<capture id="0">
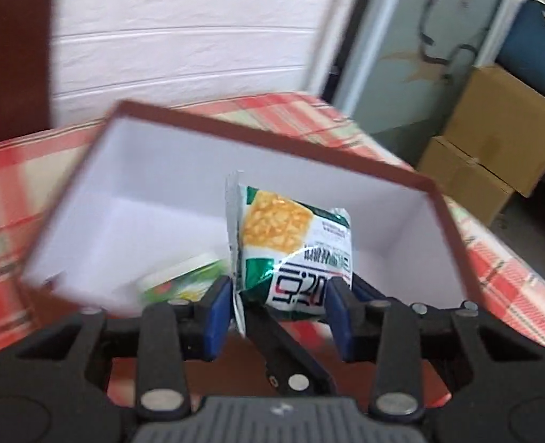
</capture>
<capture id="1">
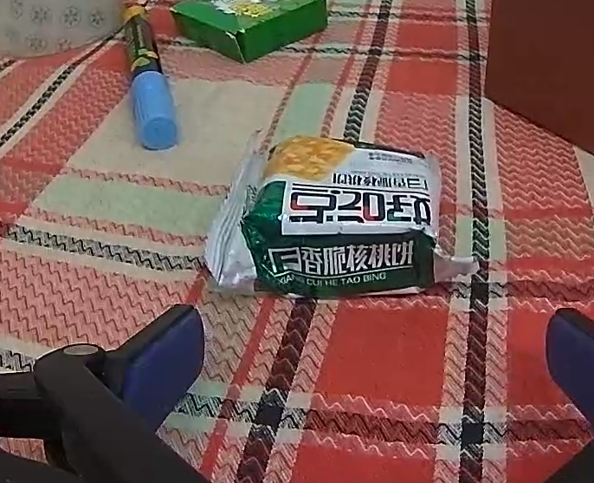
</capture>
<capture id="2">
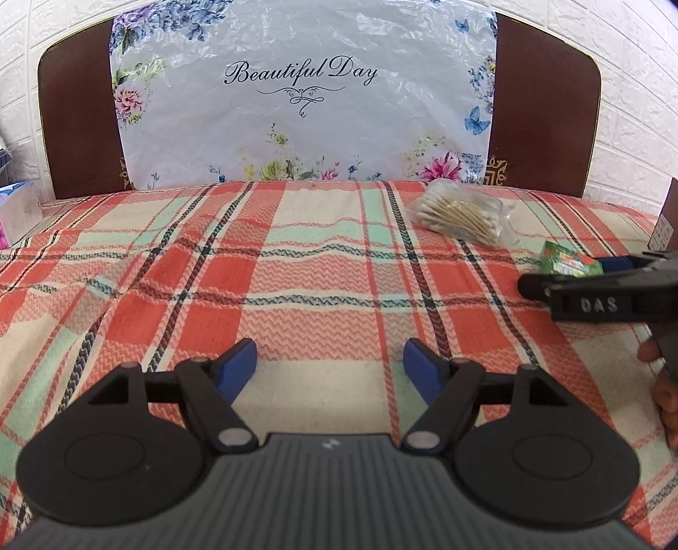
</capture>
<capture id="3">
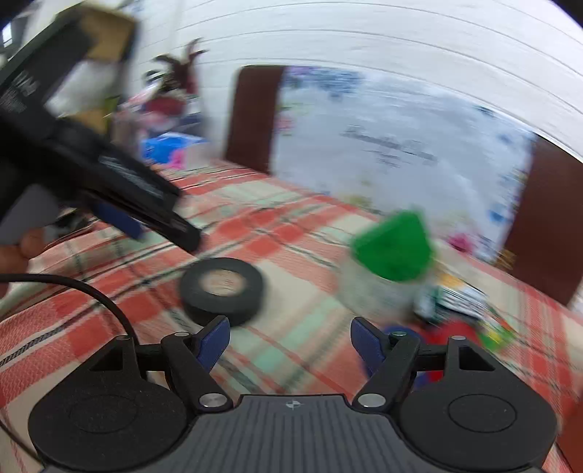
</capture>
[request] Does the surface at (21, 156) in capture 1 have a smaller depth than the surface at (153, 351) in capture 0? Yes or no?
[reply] no
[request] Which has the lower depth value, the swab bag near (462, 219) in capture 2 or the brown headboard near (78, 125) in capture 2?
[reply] the swab bag
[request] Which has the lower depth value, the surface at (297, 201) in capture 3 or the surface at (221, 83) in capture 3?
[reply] the surface at (297, 201) in capture 3
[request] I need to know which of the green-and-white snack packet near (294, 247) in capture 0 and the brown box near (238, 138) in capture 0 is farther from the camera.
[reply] the brown box
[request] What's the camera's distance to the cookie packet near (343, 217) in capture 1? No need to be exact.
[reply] 181 millimetres
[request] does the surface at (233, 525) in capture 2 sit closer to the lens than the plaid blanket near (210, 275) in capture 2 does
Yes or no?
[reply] yes
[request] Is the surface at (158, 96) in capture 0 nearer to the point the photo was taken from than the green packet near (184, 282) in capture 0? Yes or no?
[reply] no
